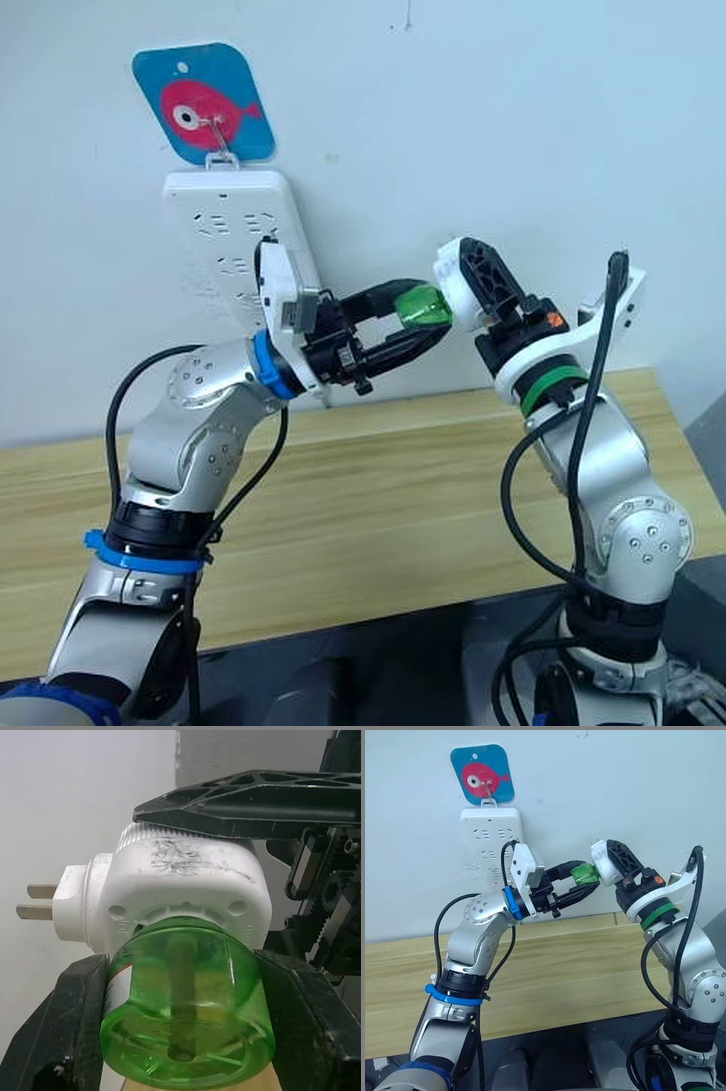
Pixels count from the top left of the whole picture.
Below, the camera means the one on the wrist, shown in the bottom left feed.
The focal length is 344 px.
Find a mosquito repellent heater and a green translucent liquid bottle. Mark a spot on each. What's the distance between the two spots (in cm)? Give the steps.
Mosquito repellent heater: pixel (179, 878), depth ≈ 8.5 cm
Green translucent liquid bottle: pixel (186, 1007), depth ≈ 6.9 cm
Offset across the image ≈ 2.9 cm
Depth offset = 8.5 - 6.9 = 1.6 cm
Straight-line distance = √(offset across the image² + depth offset²) = √(2.9² + 1.6²) = 3.3 cm
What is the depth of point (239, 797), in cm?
9.5
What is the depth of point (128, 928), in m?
0.10
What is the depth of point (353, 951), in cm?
10.6
